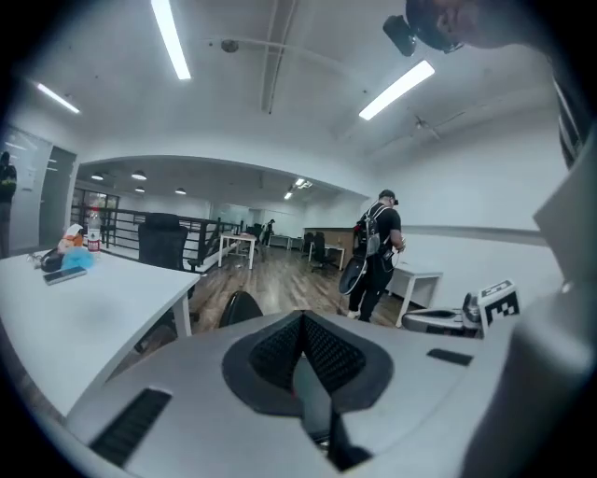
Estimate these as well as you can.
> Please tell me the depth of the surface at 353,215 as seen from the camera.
The camera is 4258 mm from the surface at 353,215.
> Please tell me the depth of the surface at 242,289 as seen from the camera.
The camera is 2066 mm from the surface at 242,289.
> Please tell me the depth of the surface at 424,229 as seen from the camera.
The camera is 2160 mm from the surface at 424,229.
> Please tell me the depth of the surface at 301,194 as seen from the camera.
The camera is 5730 mm from the surface at 301,194.
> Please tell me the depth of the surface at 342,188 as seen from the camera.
The camera is 3087 mm from the surface at 342,188.
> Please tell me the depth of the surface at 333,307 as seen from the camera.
The camera is 1961 mm from the surface at 333,307.
